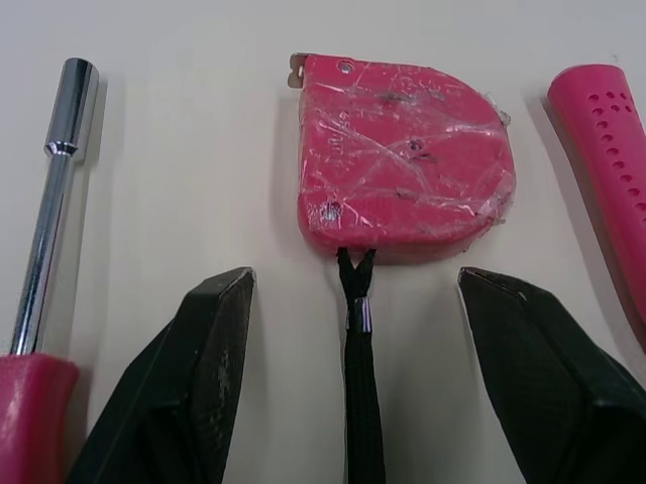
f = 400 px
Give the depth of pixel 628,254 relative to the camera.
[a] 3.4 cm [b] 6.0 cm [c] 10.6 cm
[c] 10.6 cm
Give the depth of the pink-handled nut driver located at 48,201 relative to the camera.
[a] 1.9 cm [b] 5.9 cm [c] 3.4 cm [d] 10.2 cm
[d] 10.2 cm
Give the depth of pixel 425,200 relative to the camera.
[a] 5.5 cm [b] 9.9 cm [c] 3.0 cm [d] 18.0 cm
[b] 9.9 cm
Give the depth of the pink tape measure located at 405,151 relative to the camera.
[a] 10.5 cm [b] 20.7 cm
[a] 10.5 cm
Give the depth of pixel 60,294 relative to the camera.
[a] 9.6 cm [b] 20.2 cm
[a] 9.6 cm
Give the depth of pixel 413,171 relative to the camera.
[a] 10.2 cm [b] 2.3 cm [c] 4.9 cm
[a] 10.2 cm
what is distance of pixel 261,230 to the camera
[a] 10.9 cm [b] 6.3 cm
[a] 10.9 cm
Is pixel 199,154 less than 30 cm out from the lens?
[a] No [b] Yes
[b] Yes
